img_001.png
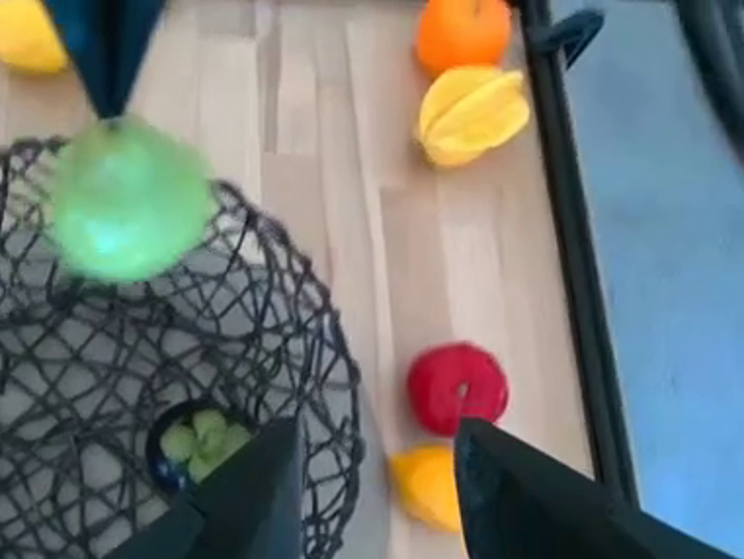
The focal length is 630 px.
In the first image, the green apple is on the left.
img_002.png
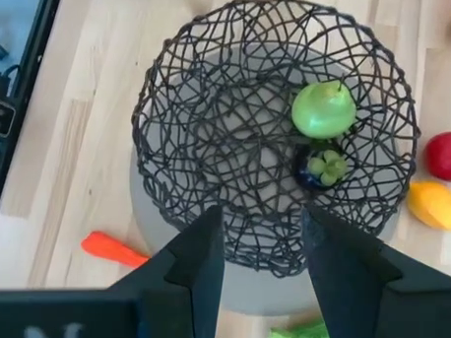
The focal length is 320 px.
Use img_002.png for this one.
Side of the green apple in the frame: right.
